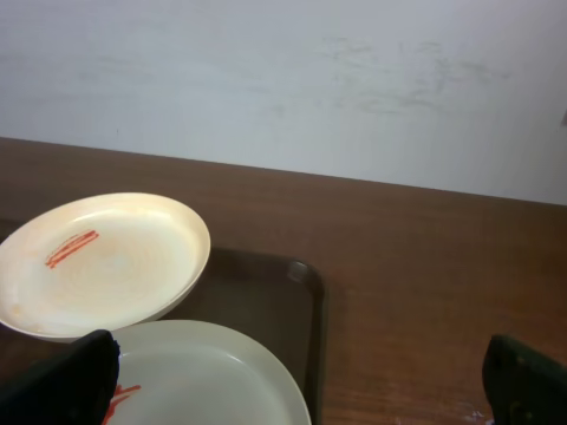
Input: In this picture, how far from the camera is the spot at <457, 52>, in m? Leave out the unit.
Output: 0.515
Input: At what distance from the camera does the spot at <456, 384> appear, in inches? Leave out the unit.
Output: 11.4
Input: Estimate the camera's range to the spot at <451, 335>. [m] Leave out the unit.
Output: 0.335
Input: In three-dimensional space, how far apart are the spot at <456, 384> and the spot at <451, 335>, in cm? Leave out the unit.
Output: 5.3
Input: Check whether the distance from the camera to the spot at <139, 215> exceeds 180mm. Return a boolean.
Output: True
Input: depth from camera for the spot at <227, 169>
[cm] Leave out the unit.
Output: 61.9
